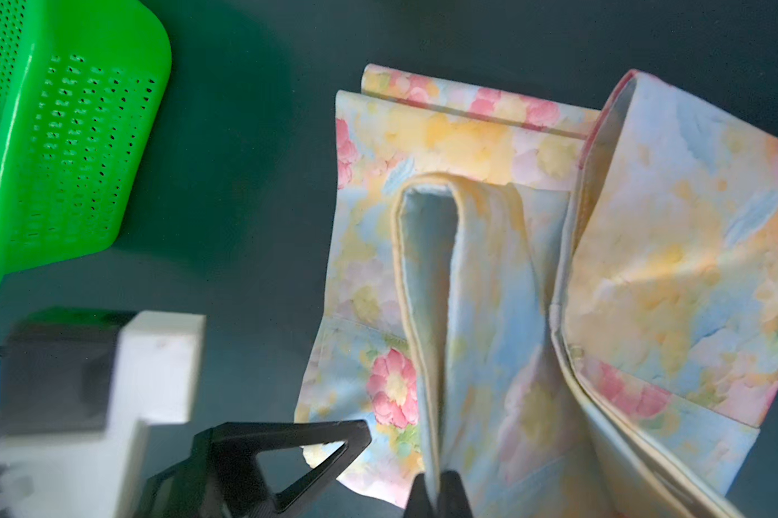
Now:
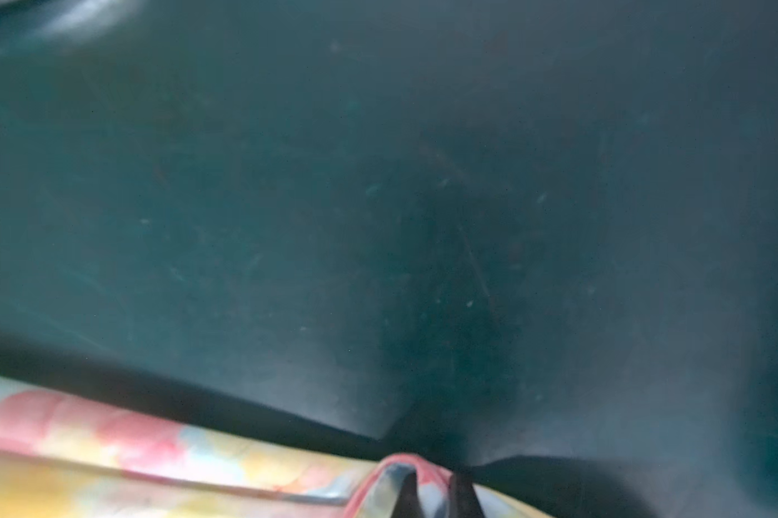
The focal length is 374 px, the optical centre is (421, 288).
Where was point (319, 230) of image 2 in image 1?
out of view
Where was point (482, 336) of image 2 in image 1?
[731, 43]
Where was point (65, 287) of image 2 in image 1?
[500, 51]
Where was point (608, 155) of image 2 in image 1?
out of view
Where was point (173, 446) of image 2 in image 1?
[552, 109]
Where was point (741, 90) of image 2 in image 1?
out of view
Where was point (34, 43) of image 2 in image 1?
out of view
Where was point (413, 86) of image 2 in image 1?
out of view
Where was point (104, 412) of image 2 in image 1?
[519, 98]
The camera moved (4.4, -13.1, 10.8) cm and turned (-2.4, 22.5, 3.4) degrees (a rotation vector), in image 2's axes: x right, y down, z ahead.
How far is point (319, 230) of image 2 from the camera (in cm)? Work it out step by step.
Same point in image 1: out of view, so can't triangulate
Depth by eye ≈ 9.4 cm
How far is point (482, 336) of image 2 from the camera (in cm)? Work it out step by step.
Same point in image 1: (731, 43)
Lens distortion: small, but non-square pixels can throw off triangulation
Depth by eye ≈ 9.9 cm
